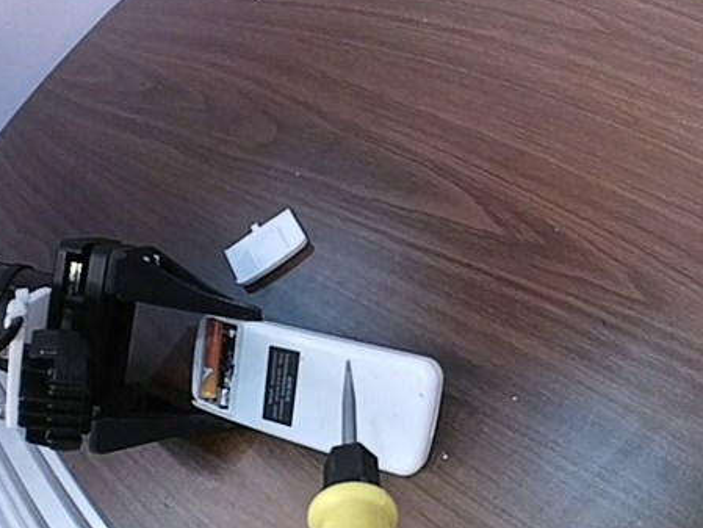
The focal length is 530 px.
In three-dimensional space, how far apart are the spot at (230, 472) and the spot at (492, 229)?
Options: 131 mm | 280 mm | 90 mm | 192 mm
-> 192 mm
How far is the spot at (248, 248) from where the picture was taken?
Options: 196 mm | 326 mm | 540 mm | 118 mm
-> 326 mm
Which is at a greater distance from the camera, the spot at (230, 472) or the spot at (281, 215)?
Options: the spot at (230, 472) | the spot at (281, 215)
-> the spot at (281, 215)
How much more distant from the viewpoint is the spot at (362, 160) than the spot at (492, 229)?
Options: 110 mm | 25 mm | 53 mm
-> 53 mm
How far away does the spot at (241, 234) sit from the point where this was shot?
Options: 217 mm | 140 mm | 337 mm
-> 337 mm
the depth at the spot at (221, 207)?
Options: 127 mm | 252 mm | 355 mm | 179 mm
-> 355 mm
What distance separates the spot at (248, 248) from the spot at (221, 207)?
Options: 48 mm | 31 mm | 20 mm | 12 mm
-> 48 mm
